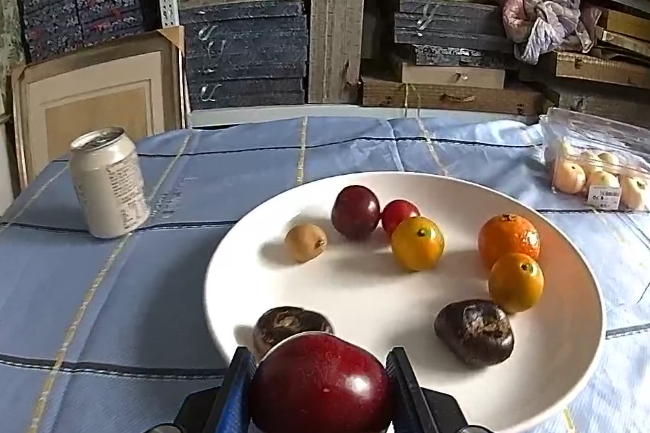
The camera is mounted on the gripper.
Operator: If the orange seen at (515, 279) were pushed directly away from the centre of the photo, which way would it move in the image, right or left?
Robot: right
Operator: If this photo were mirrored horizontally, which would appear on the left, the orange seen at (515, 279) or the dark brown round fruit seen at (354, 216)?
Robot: the orange
